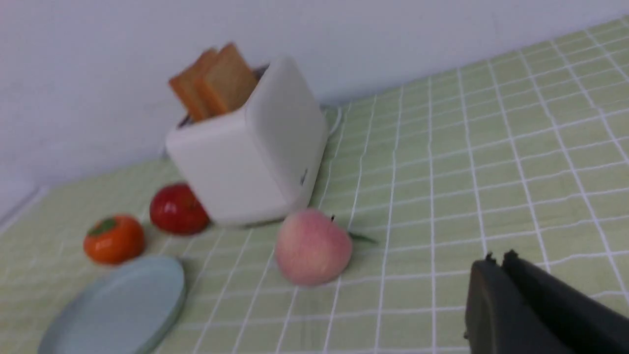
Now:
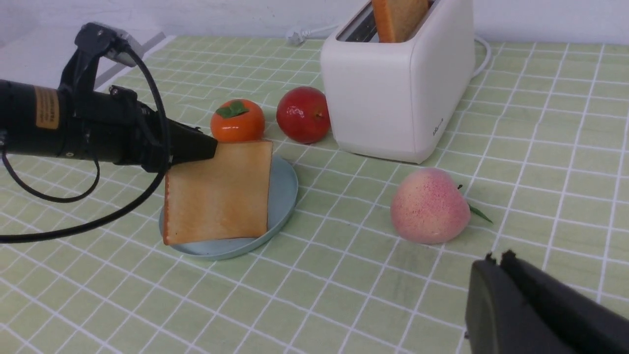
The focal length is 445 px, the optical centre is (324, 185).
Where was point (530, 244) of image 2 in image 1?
[415, 249]
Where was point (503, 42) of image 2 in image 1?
[352, 99]
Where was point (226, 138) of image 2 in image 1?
[103, 256]
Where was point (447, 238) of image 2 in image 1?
[339, 269]
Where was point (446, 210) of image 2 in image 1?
[324, 239]
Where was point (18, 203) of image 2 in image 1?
out of view
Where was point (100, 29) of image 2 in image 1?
moved
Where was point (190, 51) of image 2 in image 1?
[64, 195]
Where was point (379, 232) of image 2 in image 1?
[276, 291]
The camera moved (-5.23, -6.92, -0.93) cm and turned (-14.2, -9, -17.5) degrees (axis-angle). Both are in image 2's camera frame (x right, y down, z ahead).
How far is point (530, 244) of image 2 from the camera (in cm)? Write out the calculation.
Match in image 1: (415, 249)
Lens distortion: small
With the camera's turn undone = (415, 249) rotated by (14.2, 9, 17.5) degrees = (481, 176)
Disparity in y = 176 - 244 = -68 px
Pixels from centre = 176 - 185 = -9 px
Depth = (focal length · move down - pixels from centre · move ahead) / disparity = (445 · (-6.92) - (-9) · (-0.93)) / (-68) = (-3079.4 - 8.37) / (-68) = -3087.77 / (-68) = 45.4 cm
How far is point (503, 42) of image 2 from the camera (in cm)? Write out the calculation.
Match in image 1: (352, 99)
Lens distortion: small
With the camera's turn undone = (352, 99) rotated by (14.2, 9, 17.5) degrees = (474, -1)
Disparity in y = -1 - 42 = -43 px
Pixels from centre = -1 - 185 = -186 px
Depth = (focal length · move down - pixels from centre · move ahead) / disparity = (445 · (-6.92) - (-186) · (-0.93)) / (-43) = (-3079.4 - 172.98) / (-43) = -3252.38 / (-43) = 75.6 cm
